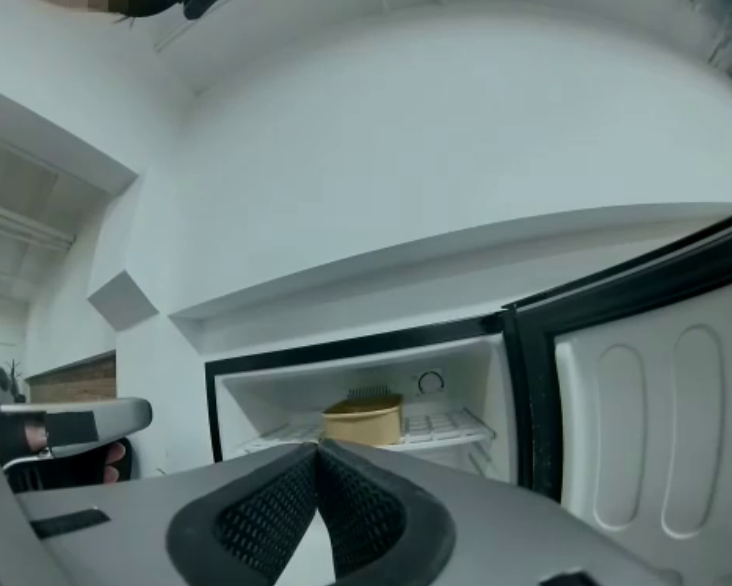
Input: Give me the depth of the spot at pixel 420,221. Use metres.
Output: 0.594
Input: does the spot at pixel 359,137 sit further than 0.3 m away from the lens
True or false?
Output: true
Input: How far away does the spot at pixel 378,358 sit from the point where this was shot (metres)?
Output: 0.260
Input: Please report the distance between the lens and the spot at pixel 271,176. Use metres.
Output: 0.738
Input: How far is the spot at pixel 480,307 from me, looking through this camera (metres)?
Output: 0.672
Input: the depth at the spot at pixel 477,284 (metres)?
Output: 0.692
